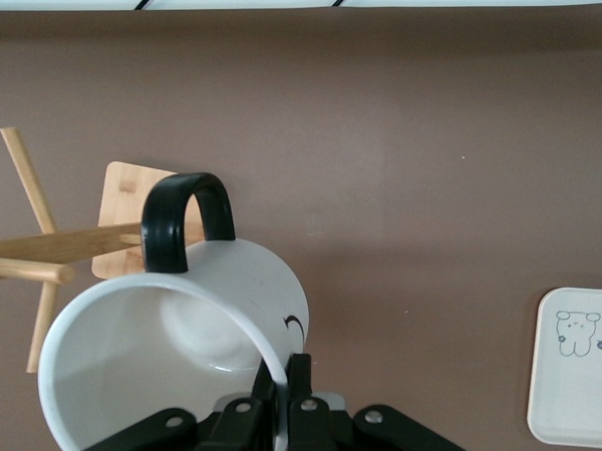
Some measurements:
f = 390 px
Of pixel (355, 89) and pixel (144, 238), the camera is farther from pixel (355, 89).
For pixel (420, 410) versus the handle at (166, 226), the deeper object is pixel (420, 410).
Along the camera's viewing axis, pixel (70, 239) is 317 mm out.
